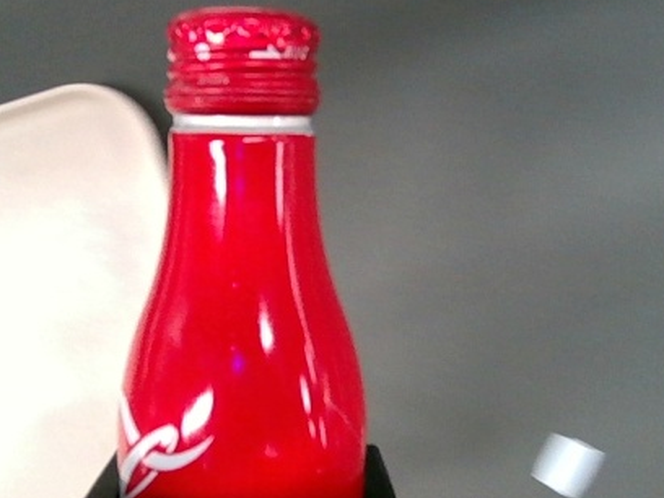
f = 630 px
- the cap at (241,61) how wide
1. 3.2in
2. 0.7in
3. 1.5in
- 2. 0.7in
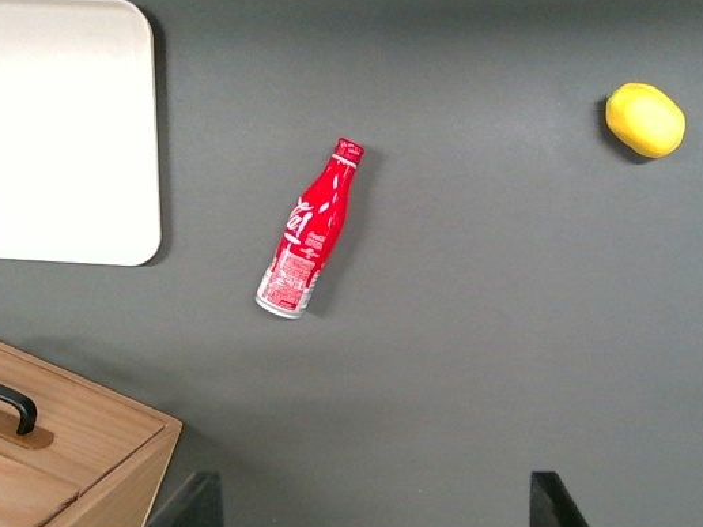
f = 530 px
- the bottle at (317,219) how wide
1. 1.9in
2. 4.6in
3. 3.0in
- 1. 1.9in
